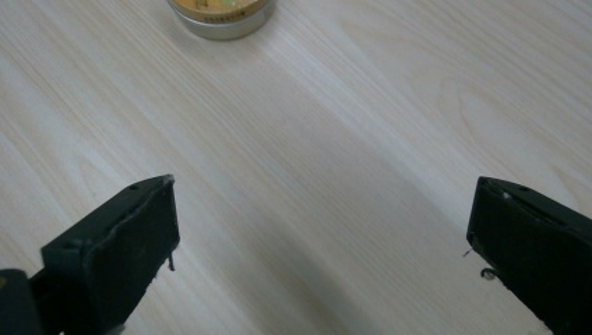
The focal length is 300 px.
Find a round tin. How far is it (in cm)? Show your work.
Position in the image: (217, 18)
Endpoints: (182, 20), (265, 20)
Size in pixels = 265 - 182 = 83 px
True size ≈ 5.1 cm
Depth = focal length · true size / size in pixels = 300 · 5.1 / 83 = 18.4 cm
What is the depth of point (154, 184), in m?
0.081
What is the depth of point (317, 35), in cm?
19.7
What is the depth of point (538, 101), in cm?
18.9
